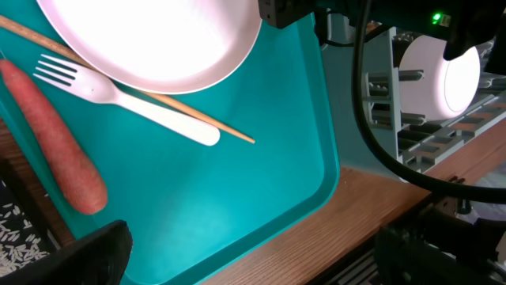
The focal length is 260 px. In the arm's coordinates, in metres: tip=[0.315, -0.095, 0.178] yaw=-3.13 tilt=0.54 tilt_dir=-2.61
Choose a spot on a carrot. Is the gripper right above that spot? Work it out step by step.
Carrot: at (80, 181)
Spot straight below the gripper: (167, 144)
Offset right in the picture ≈ -0.073 m
Offset up in the picture ≈ -0.019 m
Picture right, in the arm's axes = (cos(yaw), sin(yaw)) = (cos(-3.13), sin(-3.13)) = (-1.000, -0.012)
Picture up, in the arm's axes = (-sin(yaw), cos(yaw)) = (0.012, -1.000)
Move = offset right · picture right + offset up · picture up = -0.073 · (-1.000, -0.012) + (-0.019) · (0.012, -1.000) = (0.073, 0.020) m
New position = tip + move = (0.315, -0.095) + (0.073, 0.020) = (0.388, -0.075) m
Length of the move = √(0.073² + 0.020²) = 0.076 m
Lined up (within 0.02 m)? 0.076 ≥ 0.02, so no
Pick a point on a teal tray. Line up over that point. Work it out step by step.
Teal tray: at (206, 200)
Spot straight below the gripper: (167, 144)
Offset right in the picture ≈ 0.038 m
Offset up in the picture ≈ -0.066 m
Picture right, in the arm's axes = (cos(yaw), sin(yaw)) = (cos(-3.13), sin(-3.13)) = (-1.000, -0.012)
Picture up, in the arm's axes = (-sin(yaw), cos(yaw)) = (0.012, -1.000)
Move = offset right · picture right + offset up · picture up = 0.038 · (-1.000, -0.012) + (-0.066) · (0.012, -1.000) = (-0.039, 0.066) m
New position = tip + move = (0.315, -0.095) + (-0.039, 0.066) = (0.276, -0.029) m
Length of the move = √((-0.039)² + 0.066²) = 0.077 m
Lined up before the move (within 0.02 m)? 0.077 ≥ 0.02, so no
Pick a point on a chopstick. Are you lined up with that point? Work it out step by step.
Chopstick: at (51, 43)
Spot straight below the gripper: (167, 144)
Offset right in the picture ≈ -0.083 m
Offset up in the picture ≈ 0.088 m
Picture right, in the arm's axes = (cos(yaw), sin(yaw)) = (cos(-3.13), sin(-3.13)) = (-1.000, -0.012)
Picture up, in the arm's axes = (-sin(yaw), cos(yaw)) = (0.012, -1.000)
Move = offset right · picture right + offset up · picture up = -0.083 · (-1.000, -0.012) + 0.088 · (0.012, -1.000) = (0.084, -0.087) m
New position = tip + move = (0.315, -0.095) + (0.084, -0.087) = (0.399, -0.182) m
Length of the move = √(0.084² + (-0.087)²) = 0.121 m
Lined up (within 0.02 m)? 0.121 ≥ 0.02, so no
